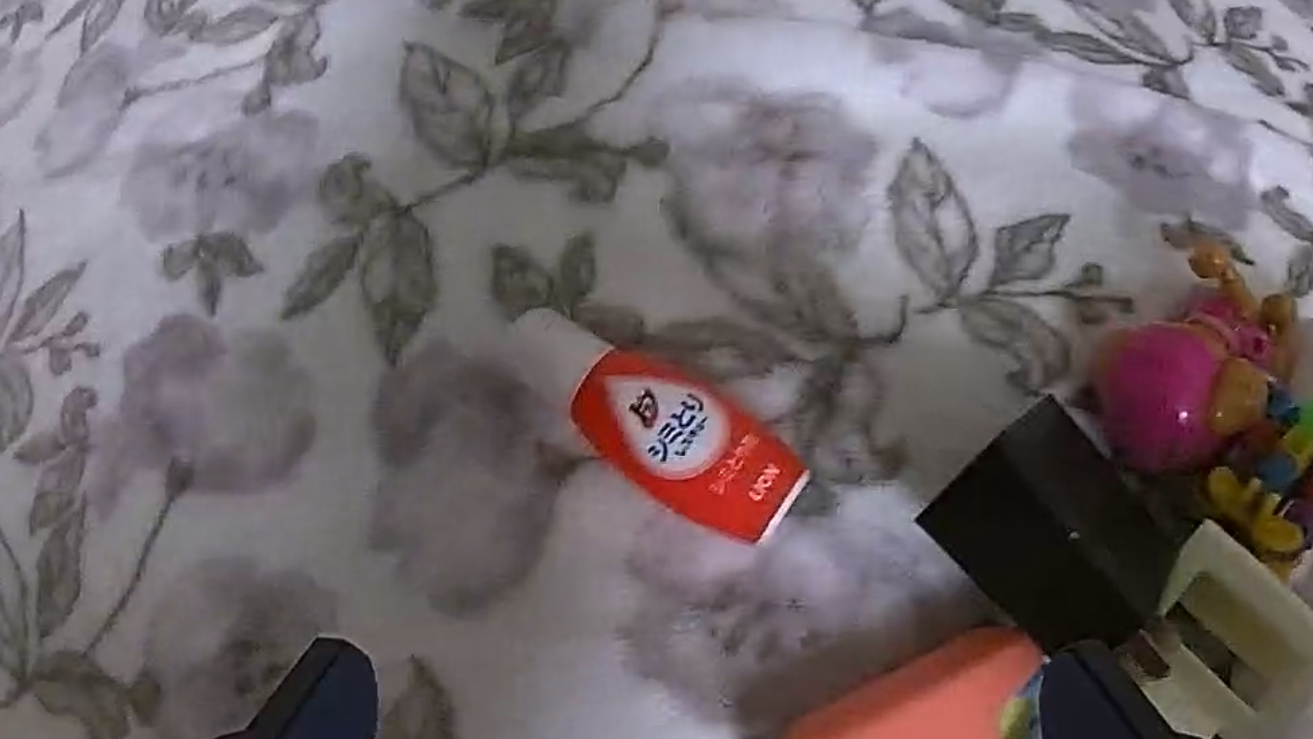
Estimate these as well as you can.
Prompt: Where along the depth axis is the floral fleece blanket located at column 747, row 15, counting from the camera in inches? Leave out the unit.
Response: 9.0

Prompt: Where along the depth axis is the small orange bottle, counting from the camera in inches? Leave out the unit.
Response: 7.0

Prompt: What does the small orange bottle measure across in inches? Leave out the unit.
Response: 1.0

